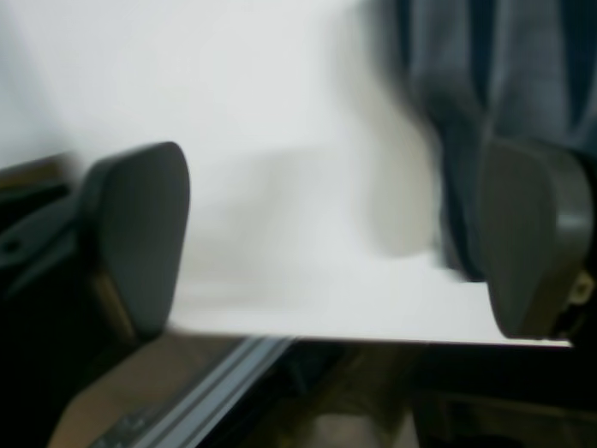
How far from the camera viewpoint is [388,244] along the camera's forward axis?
0.781 feet

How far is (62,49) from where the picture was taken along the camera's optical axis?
288 mm

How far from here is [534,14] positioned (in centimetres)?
16.7

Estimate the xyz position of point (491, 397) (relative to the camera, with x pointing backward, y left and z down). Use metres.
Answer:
(-0.506, -0.214, 0.192)

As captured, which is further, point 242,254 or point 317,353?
point 317,353

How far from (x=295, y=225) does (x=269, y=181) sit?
0.029 meters

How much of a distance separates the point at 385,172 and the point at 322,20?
0.250 feet

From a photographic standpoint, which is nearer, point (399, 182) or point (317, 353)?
point (399, 182)

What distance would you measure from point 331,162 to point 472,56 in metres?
0.085

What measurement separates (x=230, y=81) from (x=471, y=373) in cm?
44.9

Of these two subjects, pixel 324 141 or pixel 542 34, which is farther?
pixel 324 141

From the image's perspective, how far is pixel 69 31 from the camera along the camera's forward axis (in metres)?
0.280

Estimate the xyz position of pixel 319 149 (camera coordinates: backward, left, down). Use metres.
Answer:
(-0.235, -0.011, -0.038)

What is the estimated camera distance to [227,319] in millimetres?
326

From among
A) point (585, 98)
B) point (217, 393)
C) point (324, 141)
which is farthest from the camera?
point (217, 393)

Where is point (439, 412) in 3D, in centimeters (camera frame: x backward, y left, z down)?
(-55.3, -17.0, 22.5)

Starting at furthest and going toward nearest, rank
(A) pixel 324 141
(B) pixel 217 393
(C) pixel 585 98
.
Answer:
(B) pixel 217 393 > (A) pixel 324 141 > (C) pixel 585 98

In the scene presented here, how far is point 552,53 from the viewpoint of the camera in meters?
0.168

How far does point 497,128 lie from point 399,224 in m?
0.068

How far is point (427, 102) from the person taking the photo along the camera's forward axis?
19.9cm

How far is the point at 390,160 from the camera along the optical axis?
0.220 meters

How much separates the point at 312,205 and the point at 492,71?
0.372 ft

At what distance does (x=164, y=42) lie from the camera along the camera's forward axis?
249 millimetres
